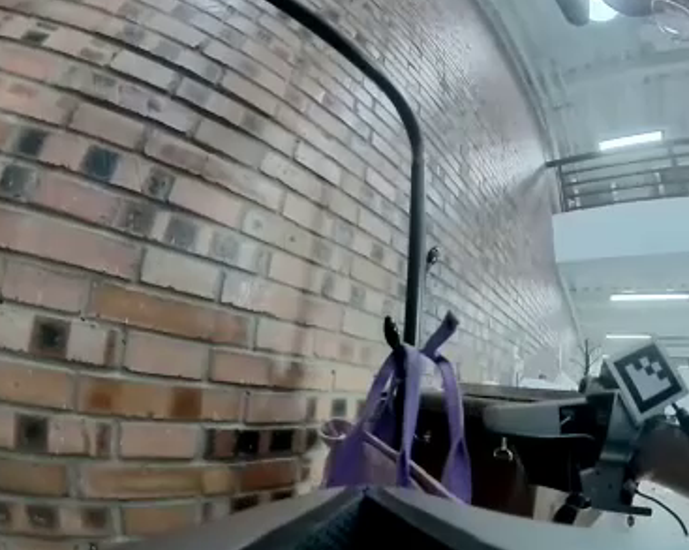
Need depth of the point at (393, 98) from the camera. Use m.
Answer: 0.471
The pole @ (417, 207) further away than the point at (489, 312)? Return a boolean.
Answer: false
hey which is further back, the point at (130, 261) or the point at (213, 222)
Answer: point at (213, 222)
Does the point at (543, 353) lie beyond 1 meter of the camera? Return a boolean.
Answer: true
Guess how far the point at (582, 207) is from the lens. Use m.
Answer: 3.250
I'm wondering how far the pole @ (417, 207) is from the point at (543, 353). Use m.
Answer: 2.473
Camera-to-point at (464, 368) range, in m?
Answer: 0.963
